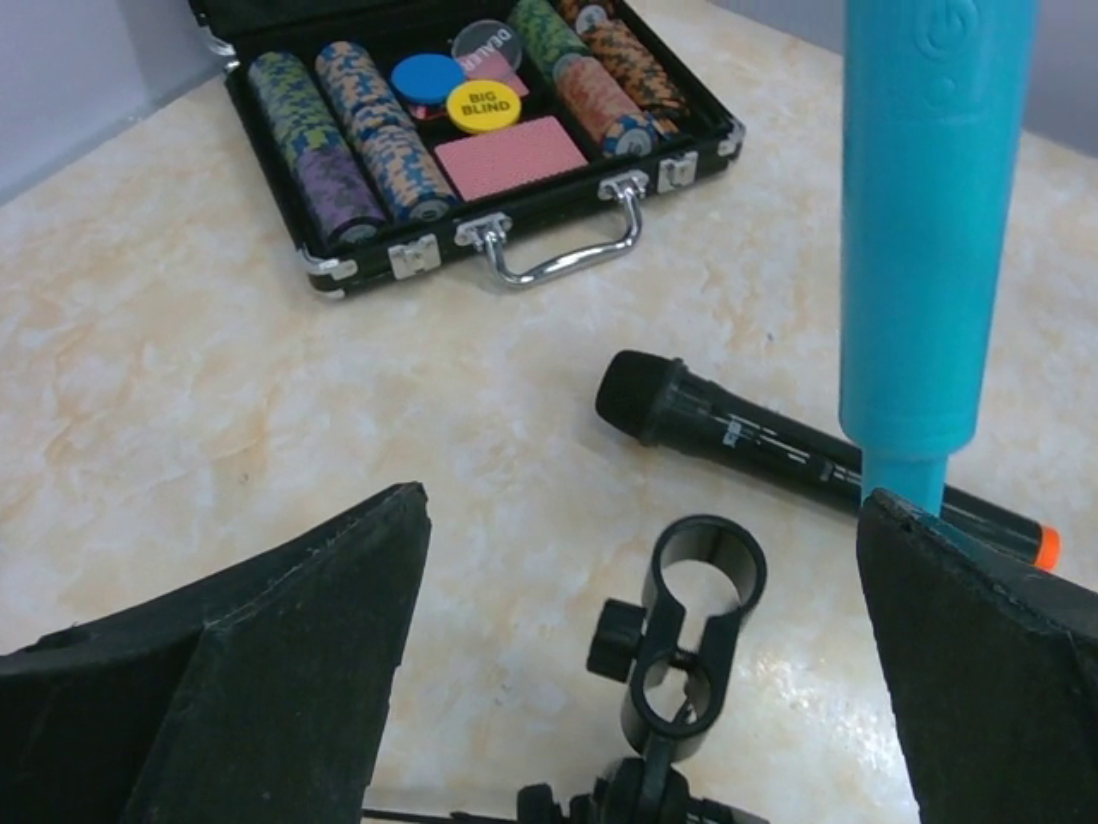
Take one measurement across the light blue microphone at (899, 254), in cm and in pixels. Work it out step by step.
Actual size ≈ 3.1 cm
Edge pixels: (843, 253), (999, 256)
Apparent size = √((999 − 843)² + (256 − 253)²) = 156 px
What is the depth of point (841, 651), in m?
0.357
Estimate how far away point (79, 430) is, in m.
0.385
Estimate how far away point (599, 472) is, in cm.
39.8
